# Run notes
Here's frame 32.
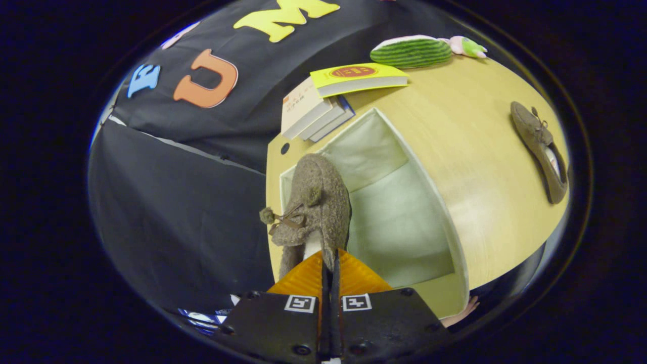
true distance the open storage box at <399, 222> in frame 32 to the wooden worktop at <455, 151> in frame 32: 202 millimeters.
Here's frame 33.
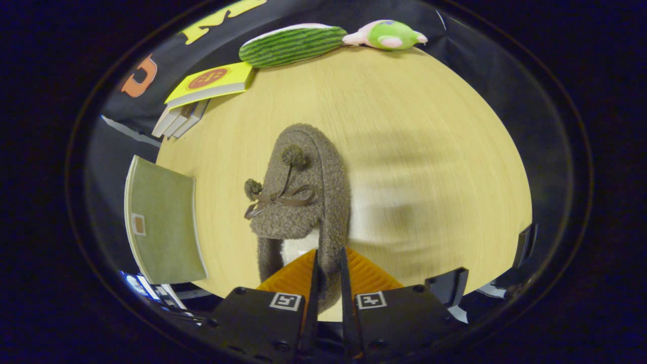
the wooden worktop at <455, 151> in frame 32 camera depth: 256 millimeters.
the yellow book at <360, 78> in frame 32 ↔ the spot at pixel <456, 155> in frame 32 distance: 311 millimeters.
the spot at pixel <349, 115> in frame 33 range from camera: 228 millimeters.
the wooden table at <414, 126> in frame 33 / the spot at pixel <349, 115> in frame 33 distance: 100 millimeters.
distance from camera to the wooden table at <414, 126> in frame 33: 192 millimeters.
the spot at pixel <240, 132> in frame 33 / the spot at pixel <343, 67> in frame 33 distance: 266 millimeters.
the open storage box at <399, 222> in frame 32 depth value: 300 millimeters.
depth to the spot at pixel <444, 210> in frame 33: 167 millimeters.
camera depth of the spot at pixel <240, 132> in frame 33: 292 millimeters.
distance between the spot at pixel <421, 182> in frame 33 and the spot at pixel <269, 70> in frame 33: 478 millimeters.
